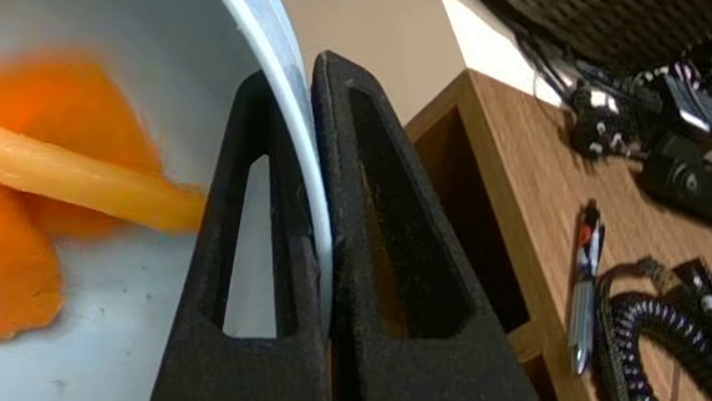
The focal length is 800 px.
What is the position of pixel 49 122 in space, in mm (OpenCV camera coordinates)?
(-61, -15, 153)

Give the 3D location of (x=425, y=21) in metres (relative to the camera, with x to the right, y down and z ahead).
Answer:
(0.049, -0.134, 0.605)

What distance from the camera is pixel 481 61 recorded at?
0.572m

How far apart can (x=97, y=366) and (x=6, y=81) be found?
0.210 feet

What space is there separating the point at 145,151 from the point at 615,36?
1.700 feet

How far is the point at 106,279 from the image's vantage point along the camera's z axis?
0.574ft

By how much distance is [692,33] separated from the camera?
60.4 centimetres

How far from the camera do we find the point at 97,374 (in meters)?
0.171

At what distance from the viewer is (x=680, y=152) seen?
61.5 cm

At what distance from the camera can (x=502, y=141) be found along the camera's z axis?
0.517m

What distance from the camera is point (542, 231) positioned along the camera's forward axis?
482mm

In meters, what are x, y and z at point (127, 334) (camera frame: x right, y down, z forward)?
(-0.050, 0.029, 0.174)

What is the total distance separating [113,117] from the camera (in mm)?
156

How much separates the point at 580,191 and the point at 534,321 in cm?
12.2

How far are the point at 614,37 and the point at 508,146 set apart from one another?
15.7 centimetres

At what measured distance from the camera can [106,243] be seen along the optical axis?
0.568 ft
